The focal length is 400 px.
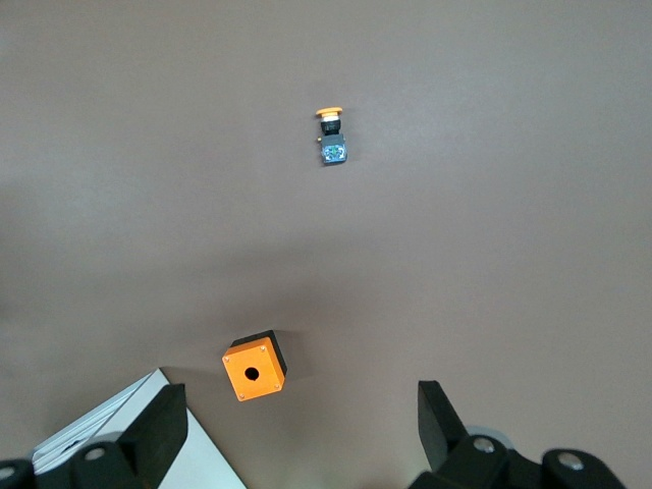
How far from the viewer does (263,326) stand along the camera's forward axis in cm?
64.6

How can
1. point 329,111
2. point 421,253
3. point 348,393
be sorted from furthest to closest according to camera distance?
point 348,393
point 421,253
point 329,111

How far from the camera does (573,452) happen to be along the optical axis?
98 mm

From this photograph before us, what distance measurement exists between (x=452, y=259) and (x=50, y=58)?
2.244ft

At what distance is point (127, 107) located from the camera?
59.6 centimetres

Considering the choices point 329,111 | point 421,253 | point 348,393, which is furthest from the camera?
point 348,393

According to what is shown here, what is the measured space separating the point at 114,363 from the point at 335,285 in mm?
404

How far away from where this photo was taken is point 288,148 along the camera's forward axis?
59.5cm

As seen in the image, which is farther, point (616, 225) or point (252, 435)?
point (252, 435)

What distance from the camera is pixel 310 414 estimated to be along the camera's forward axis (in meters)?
0.670

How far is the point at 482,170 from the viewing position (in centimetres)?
58.7

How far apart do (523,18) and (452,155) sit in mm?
207

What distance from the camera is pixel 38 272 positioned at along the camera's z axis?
648 millimetres

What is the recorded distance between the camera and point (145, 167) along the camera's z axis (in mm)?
611

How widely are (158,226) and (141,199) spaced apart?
1.98 inches

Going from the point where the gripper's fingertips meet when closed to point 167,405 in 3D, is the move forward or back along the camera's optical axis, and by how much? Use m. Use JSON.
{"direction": "back", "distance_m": 0.032}

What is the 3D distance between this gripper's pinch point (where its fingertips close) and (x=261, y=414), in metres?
0.569

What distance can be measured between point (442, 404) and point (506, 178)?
0.535 metres

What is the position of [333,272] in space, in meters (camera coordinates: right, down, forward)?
(0.008, 0.042, 0.625)

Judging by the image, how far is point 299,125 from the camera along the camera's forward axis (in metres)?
0.589

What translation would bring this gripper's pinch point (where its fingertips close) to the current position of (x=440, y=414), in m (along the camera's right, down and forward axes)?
(0.046, -0.007, -0.041)

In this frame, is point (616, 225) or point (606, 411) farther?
point (606, 411)

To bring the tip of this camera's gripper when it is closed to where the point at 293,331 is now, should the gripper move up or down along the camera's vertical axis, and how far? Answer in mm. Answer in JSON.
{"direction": "down", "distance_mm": 80}

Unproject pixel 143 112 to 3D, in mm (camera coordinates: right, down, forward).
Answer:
(-283, -204, 597)

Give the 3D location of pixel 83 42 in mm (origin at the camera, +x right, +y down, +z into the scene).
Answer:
(-367, -304, 583)

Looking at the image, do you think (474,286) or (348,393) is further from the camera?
(348,393)

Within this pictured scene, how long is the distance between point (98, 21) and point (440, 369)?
0.751 meters
